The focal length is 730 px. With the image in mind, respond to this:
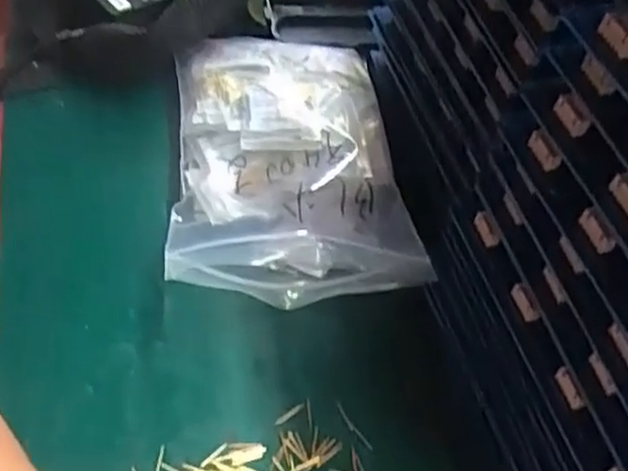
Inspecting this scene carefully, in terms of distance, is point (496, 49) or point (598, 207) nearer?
point (598, 207)

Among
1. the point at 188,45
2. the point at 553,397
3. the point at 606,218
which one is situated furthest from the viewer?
the point at 188,45

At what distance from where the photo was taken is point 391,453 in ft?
1.17

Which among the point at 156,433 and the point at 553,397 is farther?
the point at 156,433

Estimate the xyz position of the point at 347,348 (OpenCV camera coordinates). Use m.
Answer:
(0.018, 0.059, 0.379)

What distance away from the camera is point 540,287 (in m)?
0.31

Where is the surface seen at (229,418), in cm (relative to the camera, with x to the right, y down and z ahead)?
(-4.2, 9.0, 35.6)

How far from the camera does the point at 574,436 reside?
292 mm

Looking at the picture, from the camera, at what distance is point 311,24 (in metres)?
0.57

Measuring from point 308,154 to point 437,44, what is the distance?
0.342ft

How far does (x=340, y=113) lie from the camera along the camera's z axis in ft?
1.50

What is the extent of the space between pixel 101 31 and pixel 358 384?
32.1cm

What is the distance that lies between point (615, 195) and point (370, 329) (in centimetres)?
16.0

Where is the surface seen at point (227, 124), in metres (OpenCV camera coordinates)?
(-0.054, -0.068, 0.447)

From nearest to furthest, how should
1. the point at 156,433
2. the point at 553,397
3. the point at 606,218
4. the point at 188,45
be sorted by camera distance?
the point at 606,218, the point at 553,397, the point at 156,433, the point at 188,45

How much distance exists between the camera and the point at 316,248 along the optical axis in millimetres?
377

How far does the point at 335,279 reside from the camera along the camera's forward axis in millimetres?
401

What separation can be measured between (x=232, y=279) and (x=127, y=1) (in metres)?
0.26

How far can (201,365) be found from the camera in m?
0.37

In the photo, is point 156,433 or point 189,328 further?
point 189,328

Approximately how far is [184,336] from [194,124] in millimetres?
150

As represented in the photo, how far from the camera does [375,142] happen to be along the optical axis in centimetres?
44.9

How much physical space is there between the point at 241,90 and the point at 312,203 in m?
0.11
